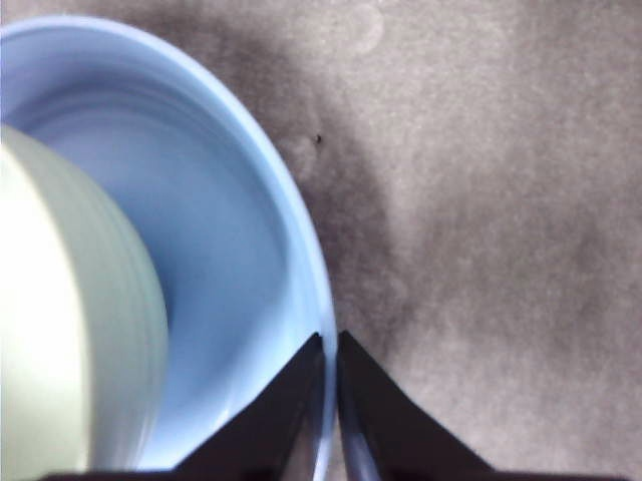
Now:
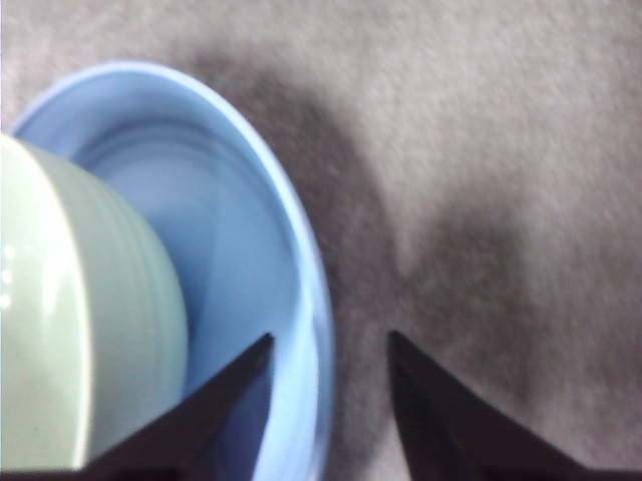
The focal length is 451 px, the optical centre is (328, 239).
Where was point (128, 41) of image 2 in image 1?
out of view
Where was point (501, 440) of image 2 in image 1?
on the gripper
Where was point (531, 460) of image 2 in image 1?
on the gripper
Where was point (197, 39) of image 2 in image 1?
out of view
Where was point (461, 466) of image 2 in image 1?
on the gripper
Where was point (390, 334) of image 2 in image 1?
on the gripper
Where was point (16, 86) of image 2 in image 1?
out of view
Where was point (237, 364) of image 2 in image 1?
on the gripper
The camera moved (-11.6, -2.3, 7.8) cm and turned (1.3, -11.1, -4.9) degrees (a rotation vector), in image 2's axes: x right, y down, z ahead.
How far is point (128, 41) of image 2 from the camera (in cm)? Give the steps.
In image 1: out of view, so can't triangulate
Estimated depth ≈ 19.7 cm
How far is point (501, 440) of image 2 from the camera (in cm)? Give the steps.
In image 1: it moves with the camera, so can't triangulate
Estimated depth ≈ 7.2 cm
